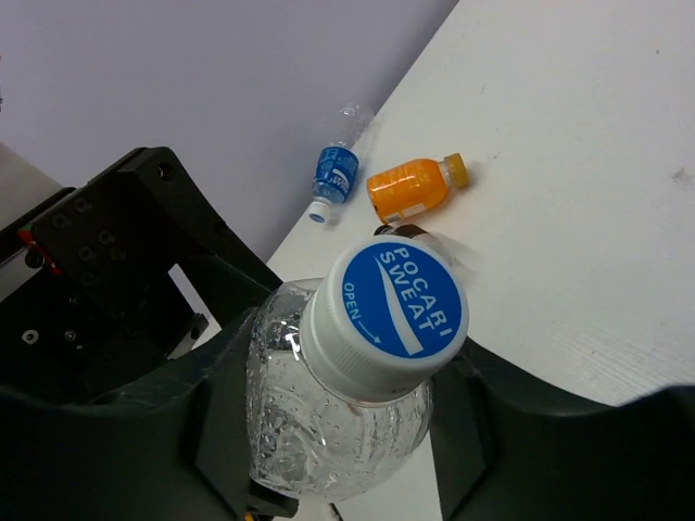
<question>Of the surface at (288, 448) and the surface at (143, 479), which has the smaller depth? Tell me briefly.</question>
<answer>The surface at (143, 479), it seems.</answer>
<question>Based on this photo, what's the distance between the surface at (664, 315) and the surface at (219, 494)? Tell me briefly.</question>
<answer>My estimate is 35.7 centimetres.</answer>
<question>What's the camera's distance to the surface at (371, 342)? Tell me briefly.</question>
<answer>Around 9.0 centimetres.</answer>
